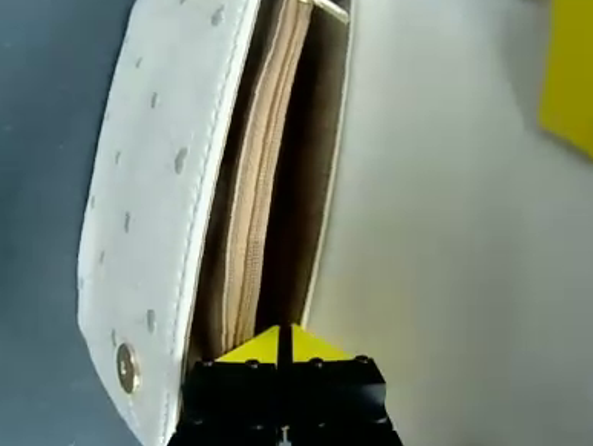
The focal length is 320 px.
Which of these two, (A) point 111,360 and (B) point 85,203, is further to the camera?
(B) point 85,203

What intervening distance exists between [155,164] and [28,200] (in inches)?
4.13

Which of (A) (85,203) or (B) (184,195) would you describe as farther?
(A) (85,203)

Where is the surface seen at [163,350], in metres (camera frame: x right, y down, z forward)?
(-0.042, 0.041, 0.091)

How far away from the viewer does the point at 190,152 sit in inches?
3.48

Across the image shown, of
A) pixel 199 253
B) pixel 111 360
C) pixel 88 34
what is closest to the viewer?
pixel 199 253

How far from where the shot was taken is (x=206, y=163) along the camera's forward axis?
8.4 centimetres

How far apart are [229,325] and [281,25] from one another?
99 mm

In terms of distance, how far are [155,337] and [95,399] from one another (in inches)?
5.33

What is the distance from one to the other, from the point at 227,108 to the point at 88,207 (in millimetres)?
124

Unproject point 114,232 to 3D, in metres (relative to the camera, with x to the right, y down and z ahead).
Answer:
(-0.077, 0.005, 0.123)

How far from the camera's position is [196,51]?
0.309 ft

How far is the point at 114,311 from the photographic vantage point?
0.119 meters

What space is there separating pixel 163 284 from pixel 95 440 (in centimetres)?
17.8

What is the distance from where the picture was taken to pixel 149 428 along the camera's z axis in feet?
0.321

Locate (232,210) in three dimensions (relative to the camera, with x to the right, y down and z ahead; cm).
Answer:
(-1.8, -0.3, 9.1)

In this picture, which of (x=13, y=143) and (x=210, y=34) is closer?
(x=210, y=34)

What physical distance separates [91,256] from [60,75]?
4.31 inches

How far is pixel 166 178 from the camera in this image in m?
0.096

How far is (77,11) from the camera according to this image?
0.452 ft

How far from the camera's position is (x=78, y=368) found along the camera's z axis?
0.155m

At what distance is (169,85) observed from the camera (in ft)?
0.340

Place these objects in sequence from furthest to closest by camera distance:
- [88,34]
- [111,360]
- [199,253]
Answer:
[88,34] > [111,360] > [199,253]
